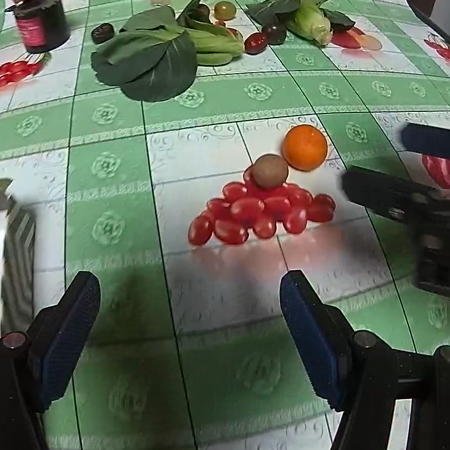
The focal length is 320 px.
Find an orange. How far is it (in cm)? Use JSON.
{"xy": [303, 146], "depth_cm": 19.1}
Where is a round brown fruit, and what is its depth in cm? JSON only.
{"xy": [269, 169], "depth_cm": 18.8}
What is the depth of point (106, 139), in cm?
22.5
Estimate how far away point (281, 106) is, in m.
0.242
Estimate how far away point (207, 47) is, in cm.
25.4
